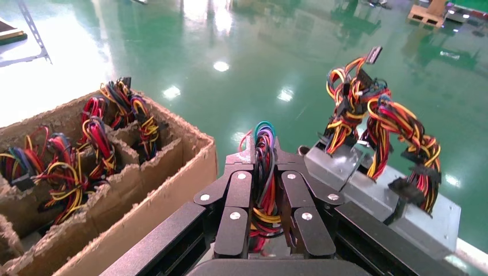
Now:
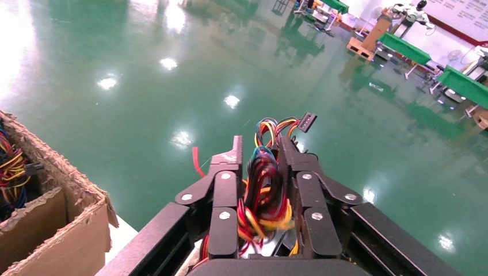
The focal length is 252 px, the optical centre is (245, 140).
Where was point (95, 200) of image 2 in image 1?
[206, 144]
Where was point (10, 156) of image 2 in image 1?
[147, 117]
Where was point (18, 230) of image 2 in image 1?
[159, 167]
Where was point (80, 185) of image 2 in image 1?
[194, 134]
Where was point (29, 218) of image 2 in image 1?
[164, 159]
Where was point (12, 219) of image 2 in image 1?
[157, 157]
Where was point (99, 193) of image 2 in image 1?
[208, 138]
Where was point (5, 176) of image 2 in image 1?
[145, 132]
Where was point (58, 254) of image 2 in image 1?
[190, 178]
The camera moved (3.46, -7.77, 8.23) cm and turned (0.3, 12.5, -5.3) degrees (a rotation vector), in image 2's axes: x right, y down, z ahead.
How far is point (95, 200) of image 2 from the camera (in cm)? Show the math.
Same point in image 1: (206, 144)
Lens distortion: small
Corrected for the turn = (206, 144) rotated by (-0.3, -12.5, 5.3) degrees = (147, 139)
Disparity in y = 139 - 200 = -61 px
Pixels from centre = 139 - 140 = -1 px
Depth = (focal length * move down - pixels from centre * move ahead) / disparity = (252 * (-7.77) - (-1) * 8.23) / (-61) = (-1958.04 - (-8.23)) / (-61) = -1949.81 / (-61) = 32.0 cm
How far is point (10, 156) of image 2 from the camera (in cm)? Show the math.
Same point in image 1: (147, 117)
Lens distortion: small
Corrected for the turn = (147, 117) rotated by (-0.3, -12.5, 5.3) degrees = (80, 103)
Disparity in x = 80 - 10 = 70 px
Pixels from centre = 80 - 245 = -165 px
Depth = (focal length * move right - pixels from centre * move ahead) / disparity = (252 * 3.46 - (-165) * 8.23) / 70 = (871.92 - (-1357.95)) / 70 = 2229.87 / 70 = 31.9 cm
